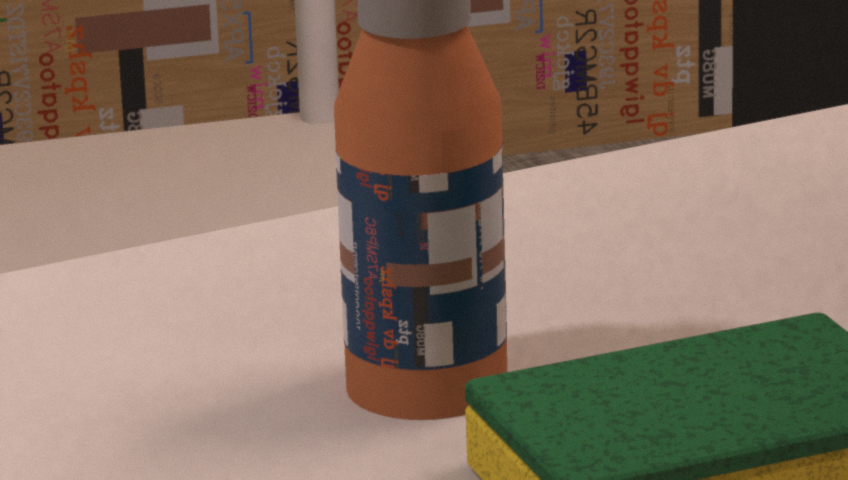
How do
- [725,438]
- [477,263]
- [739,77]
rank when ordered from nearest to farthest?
[725,438] → [477,263] → [739,77]

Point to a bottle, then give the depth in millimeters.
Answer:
[419,211], 909 millimeters

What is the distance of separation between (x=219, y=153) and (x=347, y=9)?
3.837 feet

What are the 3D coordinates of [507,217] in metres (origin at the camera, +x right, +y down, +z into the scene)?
(0.026, -0.007, 1.066)

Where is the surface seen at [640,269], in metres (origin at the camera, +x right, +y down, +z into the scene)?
(0.065, 0.009, 1.025)

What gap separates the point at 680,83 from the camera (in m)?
3.644

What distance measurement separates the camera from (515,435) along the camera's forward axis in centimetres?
86.6

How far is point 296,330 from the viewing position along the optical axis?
0.991 metres

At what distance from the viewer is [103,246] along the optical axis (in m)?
2.225

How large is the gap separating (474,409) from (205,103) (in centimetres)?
265.8

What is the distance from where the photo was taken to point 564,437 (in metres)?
0.863

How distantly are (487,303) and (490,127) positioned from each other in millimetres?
50

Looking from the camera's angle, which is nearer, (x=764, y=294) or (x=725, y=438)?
(x=725, y=438)

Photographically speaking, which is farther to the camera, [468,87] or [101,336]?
[101,336]

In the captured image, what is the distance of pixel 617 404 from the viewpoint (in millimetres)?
880

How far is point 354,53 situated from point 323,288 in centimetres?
12.3

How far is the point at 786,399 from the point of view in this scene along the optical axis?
87.9 cm

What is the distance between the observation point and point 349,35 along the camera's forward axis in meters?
3.540
